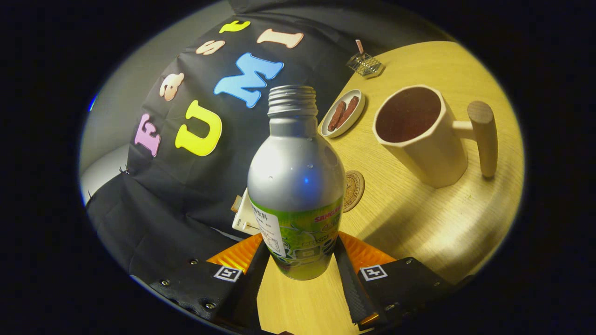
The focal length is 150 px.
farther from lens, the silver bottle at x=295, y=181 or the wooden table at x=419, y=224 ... wooden table
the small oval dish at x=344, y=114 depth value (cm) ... 45.1
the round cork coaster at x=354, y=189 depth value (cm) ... 27.6
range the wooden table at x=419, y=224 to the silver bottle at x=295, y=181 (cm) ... 16.9
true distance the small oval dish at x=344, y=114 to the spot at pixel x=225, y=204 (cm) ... 82.2
